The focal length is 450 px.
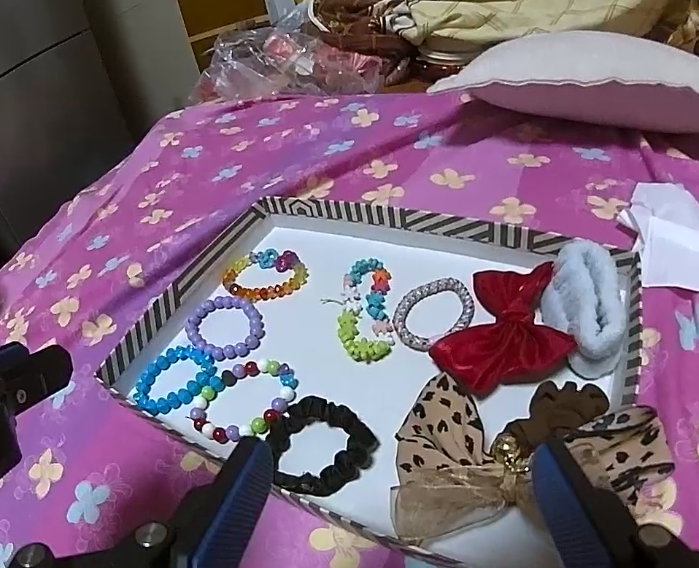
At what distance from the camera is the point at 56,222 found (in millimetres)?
658

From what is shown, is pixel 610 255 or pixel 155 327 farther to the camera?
pixel 155 327

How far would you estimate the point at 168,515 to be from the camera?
23.3 cm

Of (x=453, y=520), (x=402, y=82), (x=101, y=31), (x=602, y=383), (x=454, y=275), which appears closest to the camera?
(x=453, y=520)

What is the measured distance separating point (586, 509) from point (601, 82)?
0.448 metres

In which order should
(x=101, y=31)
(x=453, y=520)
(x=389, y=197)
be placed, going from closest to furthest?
(x=453, y=520) < (x=389, y=197) < (x=101, y=31)

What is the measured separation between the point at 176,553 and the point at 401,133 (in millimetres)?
508

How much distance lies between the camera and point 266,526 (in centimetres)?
21.8

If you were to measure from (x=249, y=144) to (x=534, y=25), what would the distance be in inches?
21.69

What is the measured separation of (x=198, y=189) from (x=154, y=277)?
0.200 metres

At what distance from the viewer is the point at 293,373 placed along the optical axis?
0.295 meters

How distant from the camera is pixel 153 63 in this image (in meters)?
1.455

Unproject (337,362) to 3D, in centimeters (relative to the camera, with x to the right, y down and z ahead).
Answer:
(-0.8, 5.2, 29.4)

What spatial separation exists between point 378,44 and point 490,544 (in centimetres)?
86.3

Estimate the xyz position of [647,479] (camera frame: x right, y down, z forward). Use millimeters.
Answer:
(116, 75, 133)

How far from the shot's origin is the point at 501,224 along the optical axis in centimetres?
30.8

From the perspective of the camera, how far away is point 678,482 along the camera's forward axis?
0.171m

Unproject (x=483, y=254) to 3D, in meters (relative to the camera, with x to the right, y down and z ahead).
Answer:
(0.102, -0.023, 0.331)

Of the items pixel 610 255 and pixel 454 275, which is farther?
pixel 454 275

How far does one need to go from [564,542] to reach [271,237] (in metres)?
0.384

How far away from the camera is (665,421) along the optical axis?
199mm

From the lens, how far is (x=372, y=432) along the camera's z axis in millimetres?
238

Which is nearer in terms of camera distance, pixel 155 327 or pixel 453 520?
pixel 453 520
